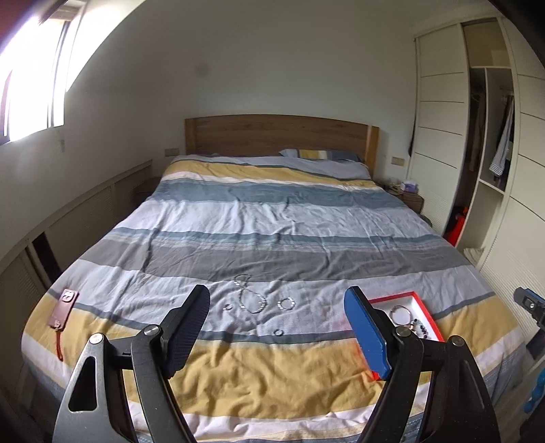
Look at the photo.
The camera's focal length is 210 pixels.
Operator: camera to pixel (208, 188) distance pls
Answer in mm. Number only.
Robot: 1261
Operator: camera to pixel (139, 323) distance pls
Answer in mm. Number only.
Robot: 398
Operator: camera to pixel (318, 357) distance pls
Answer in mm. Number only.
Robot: 379
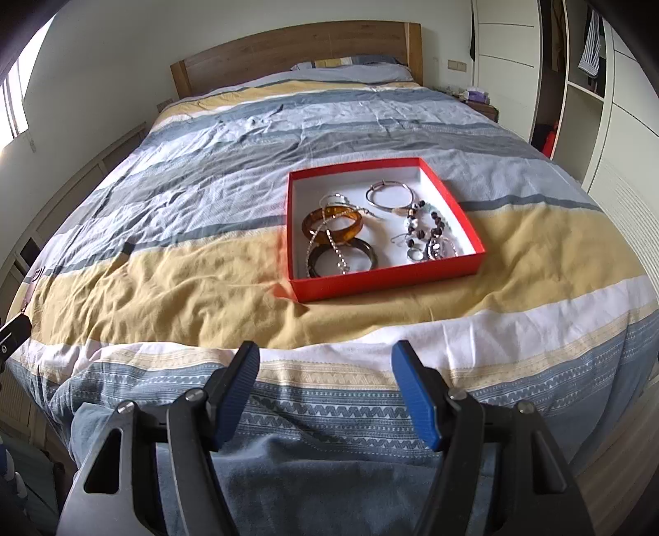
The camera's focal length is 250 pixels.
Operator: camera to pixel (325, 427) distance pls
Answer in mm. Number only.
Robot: 151
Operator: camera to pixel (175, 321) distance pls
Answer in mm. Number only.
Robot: 239
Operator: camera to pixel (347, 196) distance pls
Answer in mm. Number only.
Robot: 358
